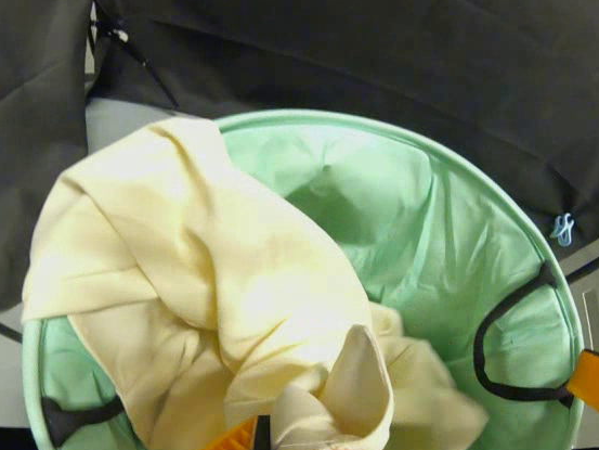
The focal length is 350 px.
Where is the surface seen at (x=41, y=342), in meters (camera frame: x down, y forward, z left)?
(0.058, 0.122, 0.122)

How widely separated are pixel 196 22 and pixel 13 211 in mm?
578

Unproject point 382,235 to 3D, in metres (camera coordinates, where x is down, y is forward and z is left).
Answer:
(0.010, 0.308, -0.076)

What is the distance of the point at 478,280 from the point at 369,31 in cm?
62.2

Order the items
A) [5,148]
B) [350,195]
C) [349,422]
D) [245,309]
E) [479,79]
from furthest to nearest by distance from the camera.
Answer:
[479,79] → [5,148] → [350,195] → [245,309] → [349,422]

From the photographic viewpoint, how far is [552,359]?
20.0 cm

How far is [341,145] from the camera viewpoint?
25.7cm

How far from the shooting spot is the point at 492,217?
258mm

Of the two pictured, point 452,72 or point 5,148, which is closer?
point 5,148

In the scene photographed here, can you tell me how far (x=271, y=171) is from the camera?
252 mm

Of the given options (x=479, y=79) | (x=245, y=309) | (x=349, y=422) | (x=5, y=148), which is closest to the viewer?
(x=349, y=422)

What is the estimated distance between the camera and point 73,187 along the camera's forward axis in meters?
0.151

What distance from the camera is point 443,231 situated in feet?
0.949

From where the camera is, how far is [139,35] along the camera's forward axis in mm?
634

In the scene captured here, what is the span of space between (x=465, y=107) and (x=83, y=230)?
2.798ft

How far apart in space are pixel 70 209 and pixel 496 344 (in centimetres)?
32.1

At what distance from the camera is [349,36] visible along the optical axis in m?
0.635

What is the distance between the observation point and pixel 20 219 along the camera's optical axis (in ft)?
1.561

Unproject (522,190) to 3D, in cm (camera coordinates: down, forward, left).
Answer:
(-14.5, 89.7, -67.7)

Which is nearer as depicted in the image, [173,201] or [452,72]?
[173,201]

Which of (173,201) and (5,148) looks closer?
(173,201)

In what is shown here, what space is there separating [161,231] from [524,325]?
0.907 ft

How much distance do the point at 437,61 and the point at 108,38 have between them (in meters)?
0.732
